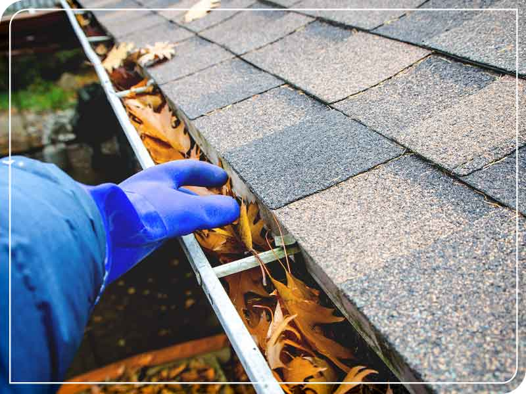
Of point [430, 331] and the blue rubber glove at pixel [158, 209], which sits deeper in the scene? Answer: The blue rubber glove at pixel [158, 209] is deeper.
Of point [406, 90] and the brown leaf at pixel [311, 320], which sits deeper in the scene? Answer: Point [406, 90] is deeper.
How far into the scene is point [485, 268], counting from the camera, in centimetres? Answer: Point [485, 268] sits about 73.0 centimetres away.
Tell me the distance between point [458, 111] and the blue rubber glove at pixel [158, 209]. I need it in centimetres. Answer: The distance is about 41.4 centimetres.
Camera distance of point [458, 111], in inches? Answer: Estimated at 36.1 inches.
